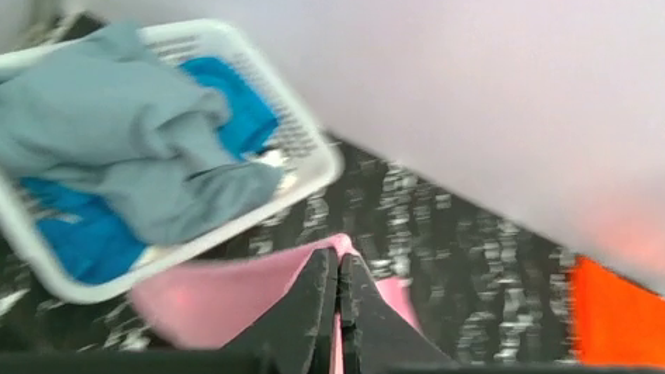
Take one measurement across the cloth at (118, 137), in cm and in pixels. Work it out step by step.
Physical size ≈ 22.8 cm
Endpoints: (30, 67), (225, 221)
Size in pixels = √((225 − 30)² + (221 − 67)²) = 248 px
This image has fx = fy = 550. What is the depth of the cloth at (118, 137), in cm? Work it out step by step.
Distance from the camera = focal length × physical size / size in pixels = 550 × 22.8 / 248 = 50.6 cm
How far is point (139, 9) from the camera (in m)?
0.715
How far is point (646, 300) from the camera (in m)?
0.948
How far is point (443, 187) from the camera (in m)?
0.892
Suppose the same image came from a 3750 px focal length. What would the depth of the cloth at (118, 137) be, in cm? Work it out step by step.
Distance from the camera = focal length × physical size / size in pixels = 3750 × 22.8 / 248 = 344.8 cm
